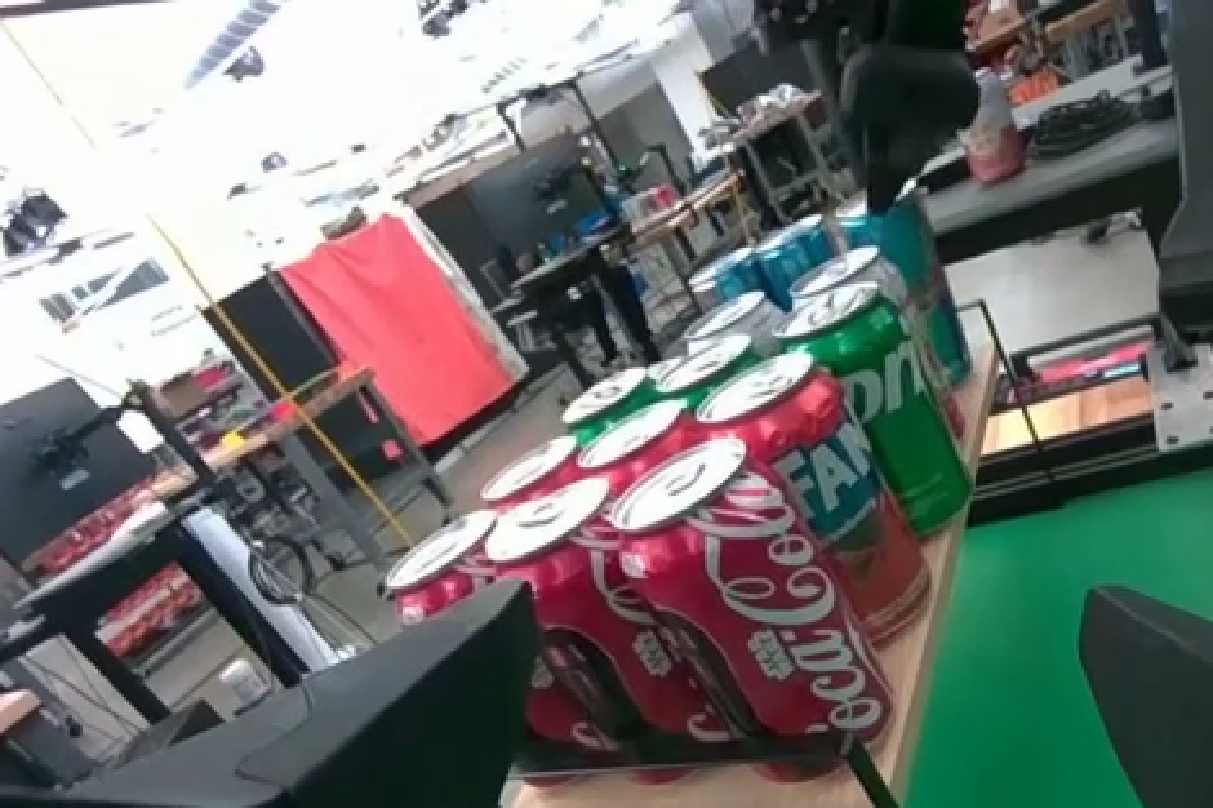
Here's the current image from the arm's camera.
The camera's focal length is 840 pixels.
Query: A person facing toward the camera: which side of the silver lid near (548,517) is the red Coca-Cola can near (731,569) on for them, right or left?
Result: left
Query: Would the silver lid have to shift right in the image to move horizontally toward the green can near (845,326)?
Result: yes
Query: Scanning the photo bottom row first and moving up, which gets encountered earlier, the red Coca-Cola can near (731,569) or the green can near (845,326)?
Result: the red Coca-Cola can
